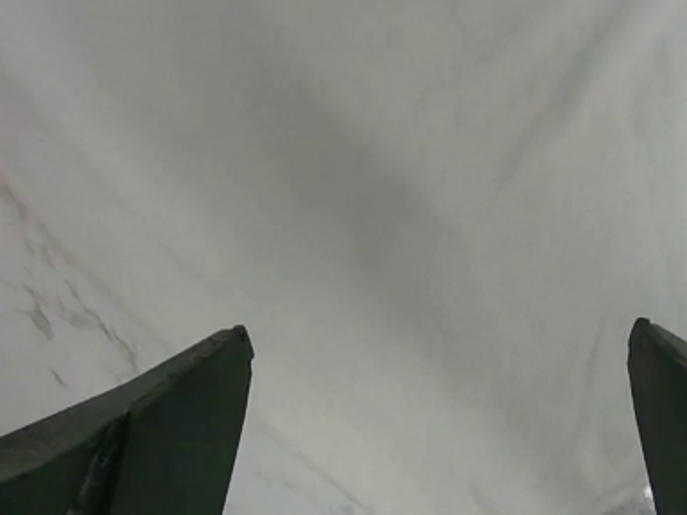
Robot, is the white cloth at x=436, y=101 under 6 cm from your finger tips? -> no
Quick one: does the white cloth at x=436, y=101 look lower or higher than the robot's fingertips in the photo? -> higher
